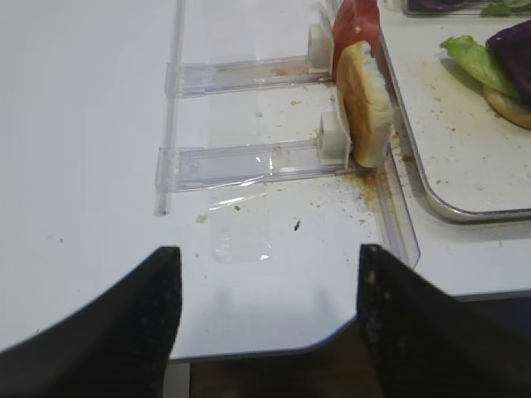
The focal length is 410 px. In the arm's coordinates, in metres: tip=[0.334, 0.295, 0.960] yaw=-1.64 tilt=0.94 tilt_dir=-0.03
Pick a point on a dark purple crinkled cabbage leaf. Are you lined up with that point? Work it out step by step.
Dark purple crinkled cabbage leaf: pixel (509, 46)
Spot straight below the gripper: (282, 363)
Error right in the picture ≈ 0.190 m
Error up in the picture ≈ 0.221 m
Picture right, in the arm's axes = (cos(yaw), sin(yaw)) = (cos(-1.64), sin(-1.64)) = (-0.069, -0.998)
Picture up, in the arm's axes = (-sin(yaw), cos(yaw)) = (0.998, -0.069)
Move = error right · picture right + error up · picture up = 0.190 · (-0.069, -0.998) + 0.221 · (0.998, -0.069) = (0.207, -0.205) m
Target = tip + move = (0.334, 0.295) + (0.207, -0.205) = (0.541, 0.090) m
Length of the move = √(0.207² + (-0.205)²) = 0.291 m
Lined up (within 0.02 m)? 0.291 ≥ 0.02, so no
